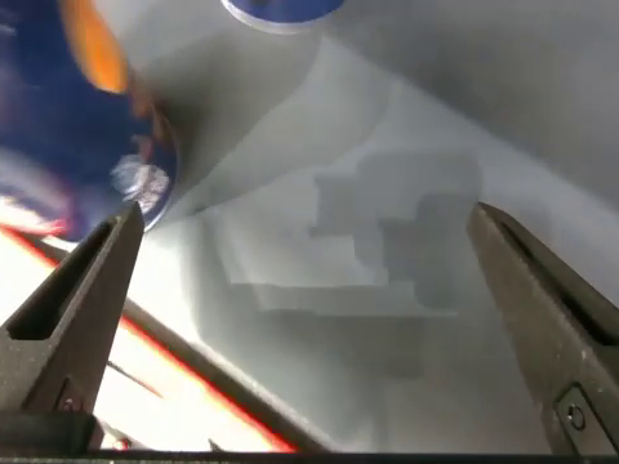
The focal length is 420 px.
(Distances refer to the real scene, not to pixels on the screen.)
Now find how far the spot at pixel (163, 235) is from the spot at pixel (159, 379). 56 millimeters
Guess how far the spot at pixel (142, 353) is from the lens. 159 millimeters
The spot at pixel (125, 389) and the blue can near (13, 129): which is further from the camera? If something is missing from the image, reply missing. The spot at pixel (125, 389)
